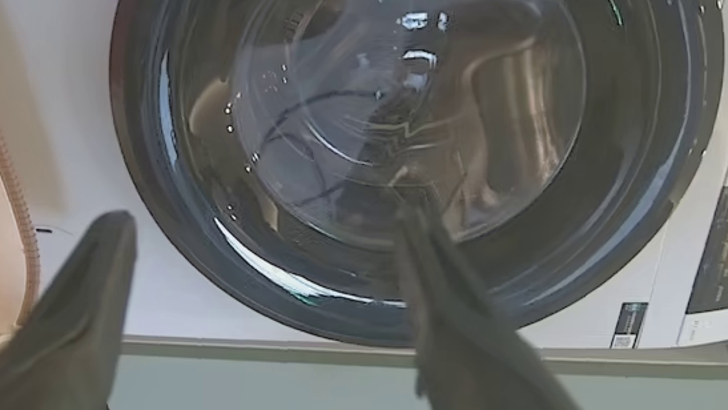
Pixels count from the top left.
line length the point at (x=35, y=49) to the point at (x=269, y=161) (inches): 9.3
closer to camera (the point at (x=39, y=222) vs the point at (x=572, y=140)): point at (x=572, y=140)
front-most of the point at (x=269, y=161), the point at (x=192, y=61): point at (x=192, y=61)
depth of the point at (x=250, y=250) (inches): 24.5
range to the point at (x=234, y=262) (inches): 24.6
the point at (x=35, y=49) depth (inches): 22.0
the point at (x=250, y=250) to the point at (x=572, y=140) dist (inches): 12.0
